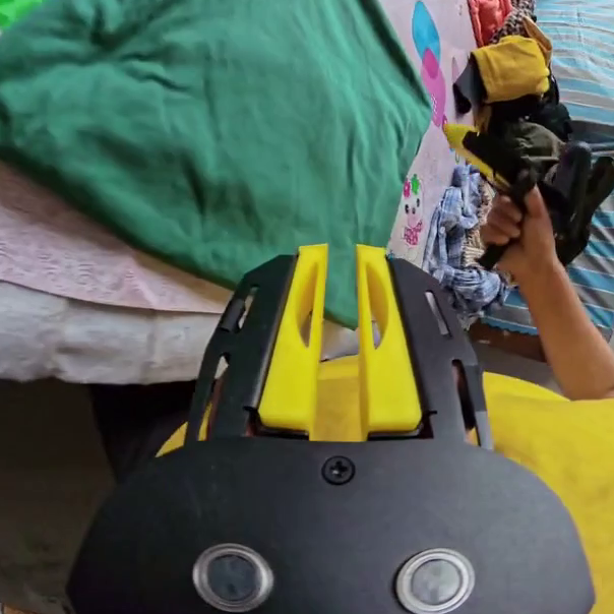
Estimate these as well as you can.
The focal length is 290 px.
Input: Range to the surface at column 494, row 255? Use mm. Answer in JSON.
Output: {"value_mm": 289}
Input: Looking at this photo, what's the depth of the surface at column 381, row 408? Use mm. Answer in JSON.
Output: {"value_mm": 68}
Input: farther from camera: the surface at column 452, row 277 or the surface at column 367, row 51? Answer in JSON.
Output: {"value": "surface at column 452, row 277"}
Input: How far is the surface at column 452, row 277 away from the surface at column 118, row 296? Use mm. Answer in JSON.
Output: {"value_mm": 545}
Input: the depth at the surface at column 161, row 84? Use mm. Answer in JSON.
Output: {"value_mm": 105}
